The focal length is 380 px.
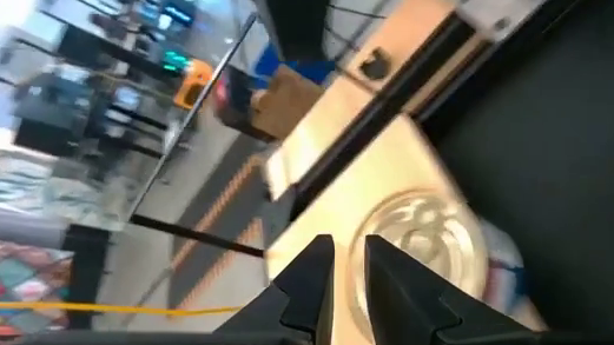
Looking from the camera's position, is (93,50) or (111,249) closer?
(93,50)

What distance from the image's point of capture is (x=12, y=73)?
4.115 metres

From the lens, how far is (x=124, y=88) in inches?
167.21

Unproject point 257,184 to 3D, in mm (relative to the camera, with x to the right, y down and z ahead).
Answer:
(-315, 77, 2462)

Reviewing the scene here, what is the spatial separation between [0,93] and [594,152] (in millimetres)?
5249

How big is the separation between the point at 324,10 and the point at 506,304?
0.531ft

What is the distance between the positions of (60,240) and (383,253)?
5.537m

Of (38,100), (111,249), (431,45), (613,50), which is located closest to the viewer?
(613,50)

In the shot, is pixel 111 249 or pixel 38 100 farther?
pixel 111 249

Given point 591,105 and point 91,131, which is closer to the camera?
point 591,105

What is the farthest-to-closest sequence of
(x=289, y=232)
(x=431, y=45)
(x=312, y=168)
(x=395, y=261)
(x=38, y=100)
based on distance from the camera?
(x=38, y=100)
(x=312, y=168)
(x=289, y=232)
(x=431, y=45)
(x=395, y=261)

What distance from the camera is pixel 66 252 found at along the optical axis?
4.655m

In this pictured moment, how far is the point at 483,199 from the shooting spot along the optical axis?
261mm

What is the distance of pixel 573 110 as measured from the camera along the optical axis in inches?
9.05

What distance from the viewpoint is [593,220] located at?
0.203 m

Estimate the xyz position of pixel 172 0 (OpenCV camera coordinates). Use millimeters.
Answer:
(-1547, -1984, 4484)

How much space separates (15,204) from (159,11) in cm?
271.7

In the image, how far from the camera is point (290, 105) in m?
1.905

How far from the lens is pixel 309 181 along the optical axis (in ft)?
1.357

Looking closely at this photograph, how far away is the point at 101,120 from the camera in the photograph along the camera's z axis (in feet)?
12.730

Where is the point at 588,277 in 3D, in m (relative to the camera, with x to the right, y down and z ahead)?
(0.151, 0.056, 0.197)

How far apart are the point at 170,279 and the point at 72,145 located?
69.08 inches

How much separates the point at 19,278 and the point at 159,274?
2.101 m
